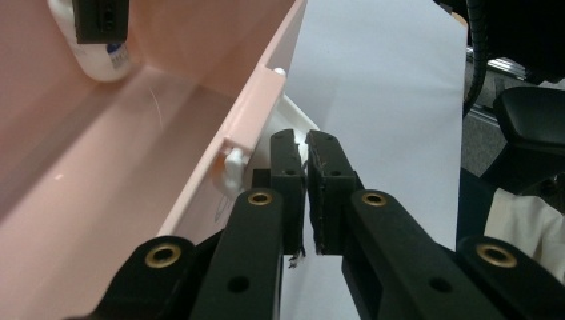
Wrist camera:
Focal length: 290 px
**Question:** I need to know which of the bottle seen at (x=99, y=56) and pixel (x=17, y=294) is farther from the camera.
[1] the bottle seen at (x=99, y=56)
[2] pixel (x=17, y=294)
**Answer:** [1] the bottle seen at (x=99, y=56)

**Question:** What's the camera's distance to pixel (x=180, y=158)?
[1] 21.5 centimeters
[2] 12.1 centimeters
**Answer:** [1] 21.5 centimeters

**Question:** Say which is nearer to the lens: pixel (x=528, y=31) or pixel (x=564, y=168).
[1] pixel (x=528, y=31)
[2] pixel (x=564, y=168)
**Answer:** [2] pixel (x=564, y=168)

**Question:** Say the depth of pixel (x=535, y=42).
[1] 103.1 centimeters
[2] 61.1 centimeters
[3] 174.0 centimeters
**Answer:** [2] 61.1 centimeters

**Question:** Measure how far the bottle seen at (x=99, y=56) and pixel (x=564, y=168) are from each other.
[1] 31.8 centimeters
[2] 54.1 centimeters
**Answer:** [2] 54.1 centimeters

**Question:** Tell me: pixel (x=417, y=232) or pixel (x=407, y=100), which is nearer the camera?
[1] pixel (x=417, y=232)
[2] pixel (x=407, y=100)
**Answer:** [1] pixel (x=417, y=232)

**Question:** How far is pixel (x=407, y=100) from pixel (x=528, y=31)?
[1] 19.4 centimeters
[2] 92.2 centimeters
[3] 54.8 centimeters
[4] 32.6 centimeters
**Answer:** [3] 54.8 centimeters

